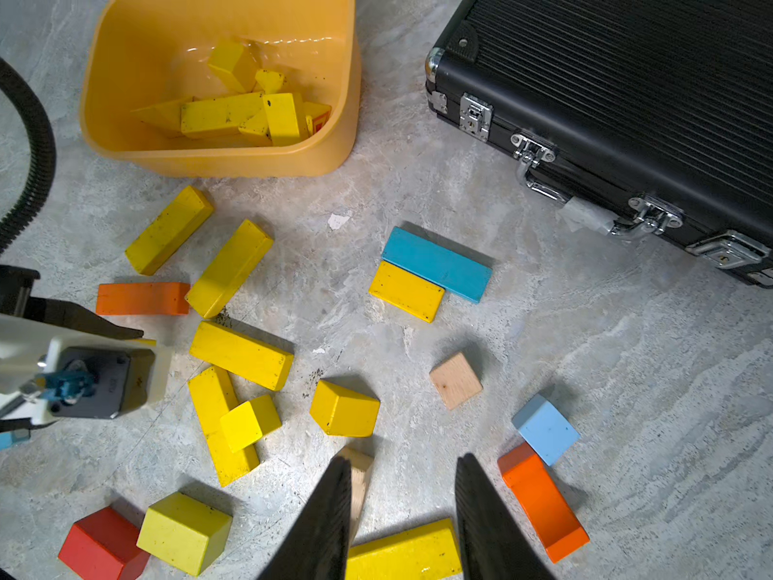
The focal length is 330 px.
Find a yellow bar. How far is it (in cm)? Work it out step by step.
Location: (402, 288)
Edge pixels: (374, 276), (438, 306)
Apparent span = √((438 - 374)² + (306 - 276)²) = 71 px
Physical span ≈ 5.8 cm
Distance from the camera = focal length · physical span / apparent span = 330 · 5.8 / 71 = 27.0 cm
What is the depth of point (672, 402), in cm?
24.9
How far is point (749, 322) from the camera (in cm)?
24.9
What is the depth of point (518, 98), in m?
0.234
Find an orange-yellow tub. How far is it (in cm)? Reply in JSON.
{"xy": [153, 43], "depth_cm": 34.0}
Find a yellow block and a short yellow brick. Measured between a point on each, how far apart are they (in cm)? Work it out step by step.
Yellow block: pixel (240, 254), depth ≈ 29.9 cm
Short yellow brick: pixel (221, 347), depth ≈ 28.7 cm
Offset in the image plane ≈ 7.8 cm
Depth offset = 29.9 - 28.7 = 1.2 cm
Straight-line distance = √(offset in the image plane² + depth offset²) = √(7.8² + 1.2²) = 7.9 cm
